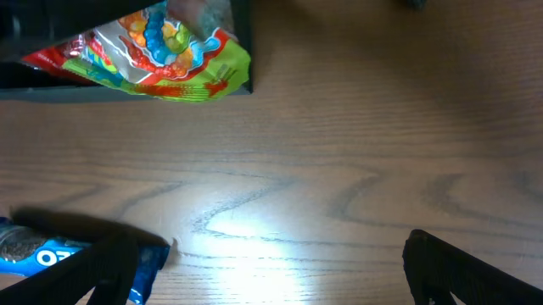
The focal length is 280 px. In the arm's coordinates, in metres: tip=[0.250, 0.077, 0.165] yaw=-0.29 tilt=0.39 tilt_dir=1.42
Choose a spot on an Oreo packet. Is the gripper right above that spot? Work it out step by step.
Oreo packet: at (32, 250)
Spot straight below the gripper: (280, 178)
Error right in the picture ≈ -0.229 m
Error up in the picture ≈ -0.067 m
Picture right, in the arm's axes = (cos(yaw), sin(yaw)) = (cos(-0.29), sin(-0.29)) = (0.958, -0.286)
Picture up, in the arm's axes = (-sin(yaw), cos(yaw)) = (0.286, 0.958)
Move = error right × picture right + error up × picture up = -0.229 × (0.958, -0.286) + (-0.067) × (0.286, 0.958) = (-0.239, 0.001) m
Target = tip + move = (0.250, 0.077) + (-0.239, 0.001) = (0.011, 0.078) m
Length of the move = √((-0.239)² + 0.001²) = 0.239 m
Lined up (within 0.02 m)? 0.239 ≥ 0.02, so no
